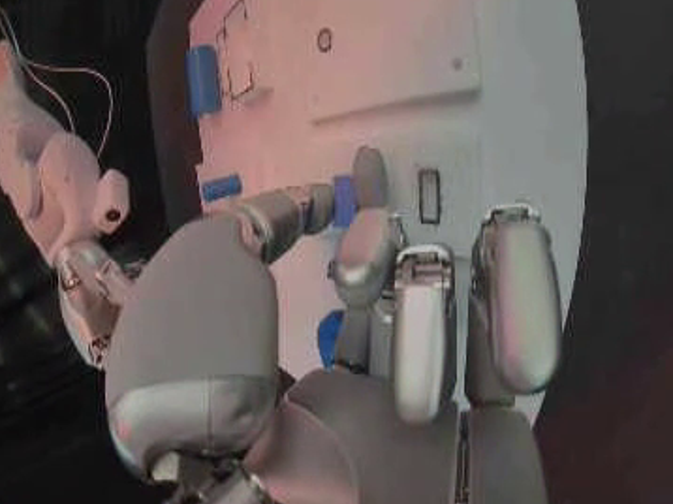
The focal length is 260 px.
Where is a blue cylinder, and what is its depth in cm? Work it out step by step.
Location: (202, 64)
Edges: (200, 45), (205, 113)
Size in the image = √((205 - 200)² + (113 - 45)²) = 68 px
Real size ≈ 6.3 cm
Distance from the camera = focal length × real size / size in the image = 260 × 6.3 / 68 = 24.1 cm
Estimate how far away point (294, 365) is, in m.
0.282
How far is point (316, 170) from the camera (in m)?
0.179
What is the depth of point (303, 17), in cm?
15.6
